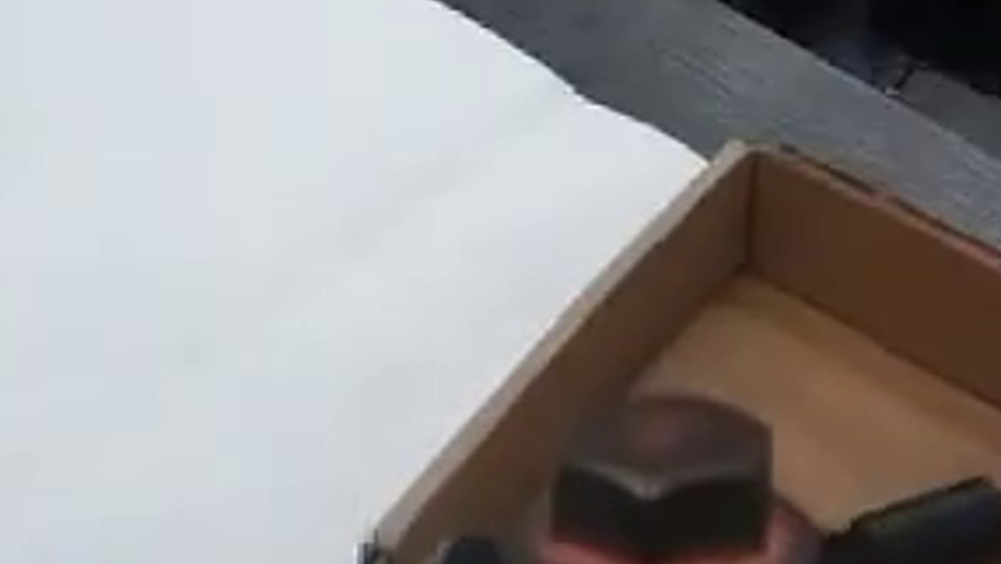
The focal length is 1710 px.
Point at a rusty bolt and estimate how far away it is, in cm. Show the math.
Position in the image: (666, 481)
Edge pixels: (554, 485), (768, 485)
Apparent size = 768 − 554 = 214 px
Actual size ≈ 1.4 cm
Distance from the camera = focal length × actual size ÷ apparent size = 1710 × 1.4 ÷ 214 = 11.2 cm
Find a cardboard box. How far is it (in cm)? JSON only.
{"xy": [908, 359], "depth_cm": 43.6}
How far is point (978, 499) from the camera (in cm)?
38.6
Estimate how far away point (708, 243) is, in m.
0.426
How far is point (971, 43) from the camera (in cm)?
169.9
